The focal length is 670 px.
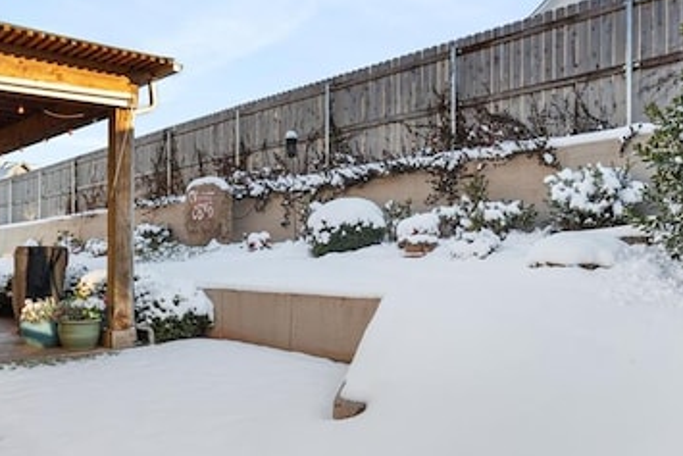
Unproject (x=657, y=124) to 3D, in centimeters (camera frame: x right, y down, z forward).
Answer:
(208, -68, 466)

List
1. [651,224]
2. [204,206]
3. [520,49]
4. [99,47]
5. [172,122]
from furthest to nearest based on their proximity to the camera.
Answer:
[172,122] → [204,206] → [520,49] → [99,47] → [651,224]

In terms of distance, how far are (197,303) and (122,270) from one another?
0.97m

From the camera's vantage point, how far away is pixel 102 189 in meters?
14.1

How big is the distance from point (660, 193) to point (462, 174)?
3265 millimetres

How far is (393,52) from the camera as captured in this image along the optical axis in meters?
9.13

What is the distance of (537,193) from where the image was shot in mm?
7091

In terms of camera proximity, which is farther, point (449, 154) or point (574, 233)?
point (449, 154)

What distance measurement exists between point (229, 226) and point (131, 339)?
3.69 meters

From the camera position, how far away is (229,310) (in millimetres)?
7303

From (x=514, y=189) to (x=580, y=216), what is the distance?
45.2 inches

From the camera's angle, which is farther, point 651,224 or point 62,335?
point 62,335

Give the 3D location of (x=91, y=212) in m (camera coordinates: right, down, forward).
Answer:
(-5.34, -0.32, 13.86)

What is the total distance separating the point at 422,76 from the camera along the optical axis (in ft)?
28.4

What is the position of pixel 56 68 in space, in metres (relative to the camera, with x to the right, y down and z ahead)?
(-2.87, -1.60, 6.58)

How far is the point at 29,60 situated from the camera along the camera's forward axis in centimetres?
640

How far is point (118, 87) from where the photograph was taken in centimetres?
700

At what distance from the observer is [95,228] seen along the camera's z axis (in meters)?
13.3

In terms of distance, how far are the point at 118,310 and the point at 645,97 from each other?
575 cm

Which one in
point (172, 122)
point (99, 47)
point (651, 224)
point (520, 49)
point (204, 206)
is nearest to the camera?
point (651, 224)

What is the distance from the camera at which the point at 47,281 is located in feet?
26.6

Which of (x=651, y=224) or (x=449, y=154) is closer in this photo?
(x=651, y=224)

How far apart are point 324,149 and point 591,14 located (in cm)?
392
